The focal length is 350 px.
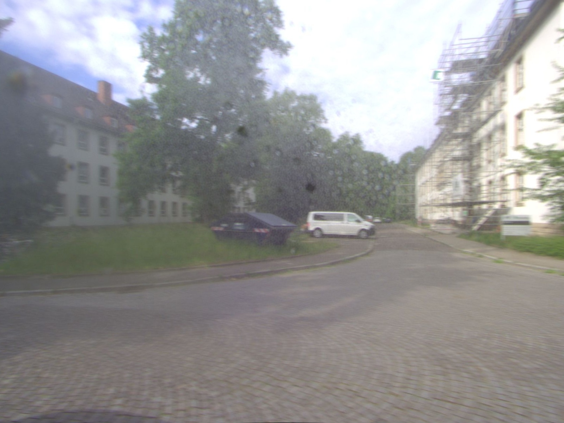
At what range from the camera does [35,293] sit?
25.9 feet

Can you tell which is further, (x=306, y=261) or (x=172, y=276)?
(x=306, y=261)

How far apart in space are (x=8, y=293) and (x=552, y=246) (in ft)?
55.0

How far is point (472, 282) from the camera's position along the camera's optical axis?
26.5 feet

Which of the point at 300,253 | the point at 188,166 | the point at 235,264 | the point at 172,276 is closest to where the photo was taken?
the point at 172,276

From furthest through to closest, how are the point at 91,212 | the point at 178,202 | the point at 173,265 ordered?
the point at 178,202 → the point at 91,212 → the point at 173,265

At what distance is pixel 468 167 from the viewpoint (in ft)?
113

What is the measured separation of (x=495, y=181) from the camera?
26.2 m

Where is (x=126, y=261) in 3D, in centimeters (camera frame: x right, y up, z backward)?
(-485, -150, -1072)

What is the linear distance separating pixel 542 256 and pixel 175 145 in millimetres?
27240

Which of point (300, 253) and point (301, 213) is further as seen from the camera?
point (301, 213)

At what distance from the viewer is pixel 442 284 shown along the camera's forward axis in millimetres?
7730

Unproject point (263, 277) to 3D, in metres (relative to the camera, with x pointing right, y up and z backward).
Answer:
(-0.52, -1.77, -9.63)

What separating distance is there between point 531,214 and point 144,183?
89.7ft

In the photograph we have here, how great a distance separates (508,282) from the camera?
27.0 feet

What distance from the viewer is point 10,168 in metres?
19.6

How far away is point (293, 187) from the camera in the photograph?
155 ft

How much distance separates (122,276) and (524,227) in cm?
1834

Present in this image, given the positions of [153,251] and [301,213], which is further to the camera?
[301,213]

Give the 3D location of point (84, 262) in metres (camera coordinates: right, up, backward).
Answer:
(-5.96, -1.48, -10.38)

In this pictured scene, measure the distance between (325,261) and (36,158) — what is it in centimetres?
1965

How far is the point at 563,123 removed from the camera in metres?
14.5

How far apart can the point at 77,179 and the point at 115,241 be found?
29.1 m
